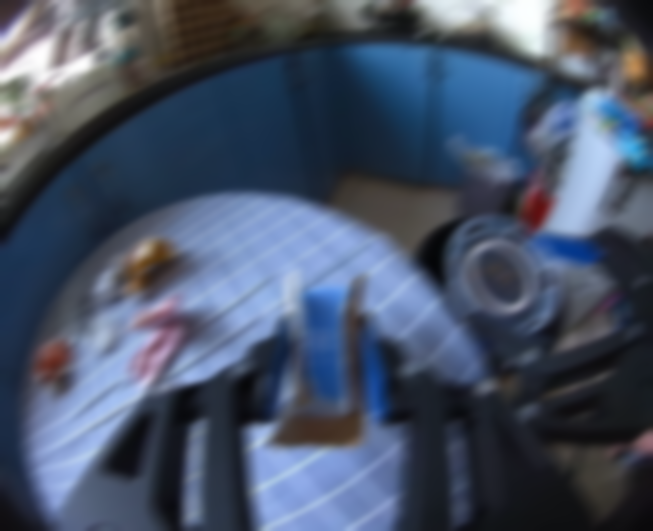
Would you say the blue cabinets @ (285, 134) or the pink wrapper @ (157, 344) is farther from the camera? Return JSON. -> {"estimate": "blue cabinets"}
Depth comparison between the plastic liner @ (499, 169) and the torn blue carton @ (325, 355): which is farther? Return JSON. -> {"estimate": "plastic liner"}
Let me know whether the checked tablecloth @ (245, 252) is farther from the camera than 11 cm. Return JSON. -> {"estimate": true}
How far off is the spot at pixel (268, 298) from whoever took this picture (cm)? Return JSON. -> {"estimate_cm": 19.0}
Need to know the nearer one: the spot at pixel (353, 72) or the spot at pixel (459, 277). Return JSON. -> {"estimate": "spot at pixel (459, 277)"}
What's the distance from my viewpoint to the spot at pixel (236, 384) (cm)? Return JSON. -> {"estimate_cm": 6.7}
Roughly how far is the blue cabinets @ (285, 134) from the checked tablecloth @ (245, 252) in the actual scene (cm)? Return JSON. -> {"estimate_cm": 68.6}
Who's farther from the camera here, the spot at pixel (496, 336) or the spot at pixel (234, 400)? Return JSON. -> {"estimate": "spot at pixel (496, 336)"}
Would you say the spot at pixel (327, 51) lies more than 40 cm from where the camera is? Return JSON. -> {"estimate": true}
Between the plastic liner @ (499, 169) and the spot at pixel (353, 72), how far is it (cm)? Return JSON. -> {"estimate_cm": 76.2}
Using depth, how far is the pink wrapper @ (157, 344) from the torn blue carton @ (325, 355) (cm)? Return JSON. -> {"estimate_cm": 15.3}
